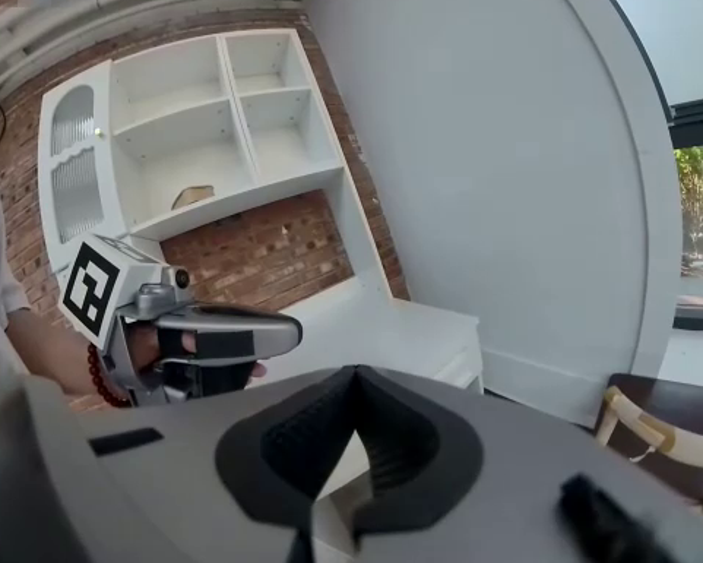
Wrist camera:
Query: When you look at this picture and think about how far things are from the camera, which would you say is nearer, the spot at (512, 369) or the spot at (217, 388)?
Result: The spot at (217, 388).
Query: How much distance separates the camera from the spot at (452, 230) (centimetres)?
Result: 82.5 cm.
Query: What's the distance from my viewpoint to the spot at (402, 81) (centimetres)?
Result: 65.6 cm.
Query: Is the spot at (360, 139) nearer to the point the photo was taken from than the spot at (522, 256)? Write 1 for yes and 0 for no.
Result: 0
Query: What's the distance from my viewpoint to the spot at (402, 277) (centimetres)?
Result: 124.6 cm.
